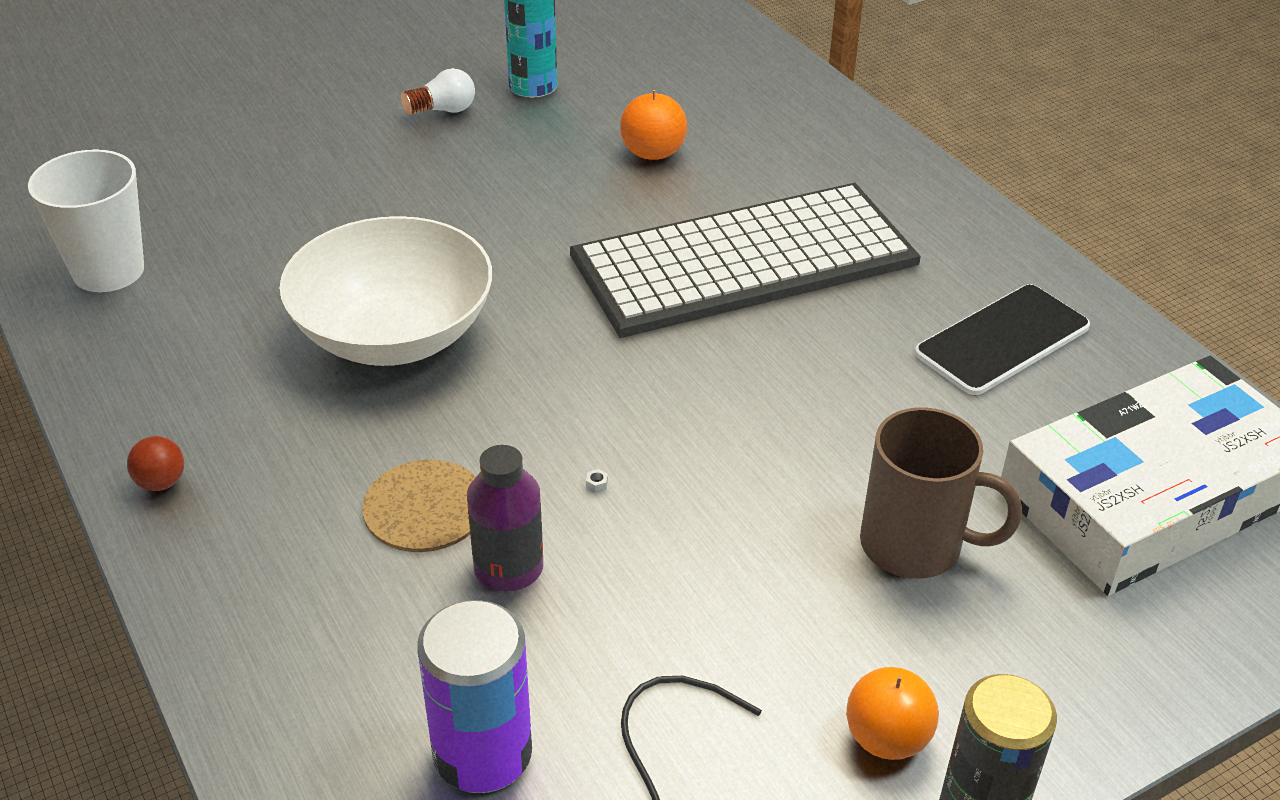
<question>Looking at this photo, would you say the cup at pixel x=94, y=228 is nearer to the camera than the box at pixel x=1151, y=473?</question>
<answer>no</answer>
<question>What is the true 3D distance from the box at pixel x=1151, y=473 to the cup at pixel x=94, y=228? No need to be exact.</question>
<answer>~0.9 m</answer>
<question>How far from the camera would you say the nut at pixel x=596, y=476 is? No need to be exact.</question>
<answer>~1.2 m</answer>
<question>Can you tell how far the ball at pixel x=155, y=463 is from the camera? No need to be exact.</question>
<answer>~1.1 m</answer>
<question>I'm checking: the surface at x=1114, y=346 further than 0.8 m from the camera?</question>
<answer>yes</answer>
<question>Work out how far the surface at x=354, y=234 is from the camera's viewpoint. No need to be exact.</question>
<answer>~1.3 m</answer>
